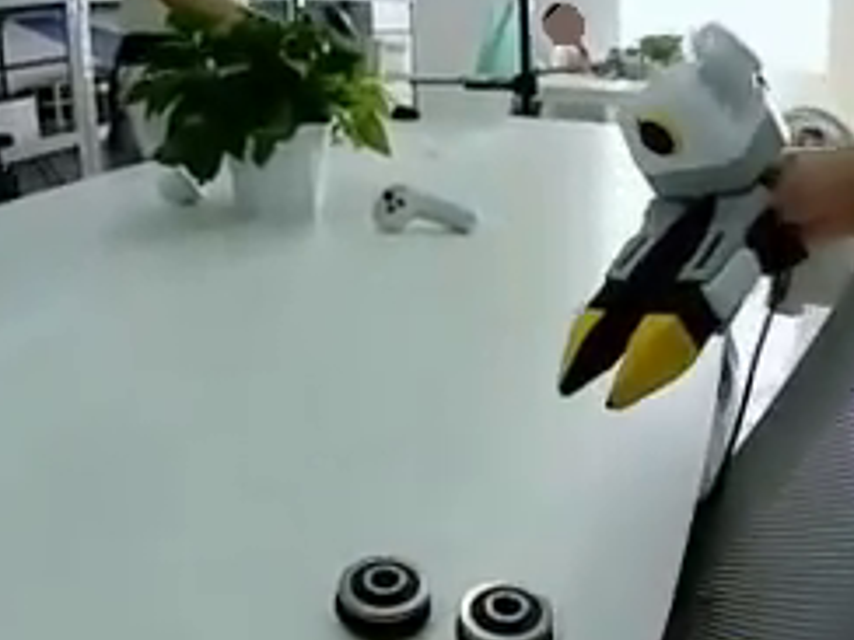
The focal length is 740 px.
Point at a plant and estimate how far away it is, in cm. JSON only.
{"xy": [232, 89], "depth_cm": 92.4}
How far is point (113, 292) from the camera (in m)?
0.76
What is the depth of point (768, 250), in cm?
32.8
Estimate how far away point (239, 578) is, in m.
0.35
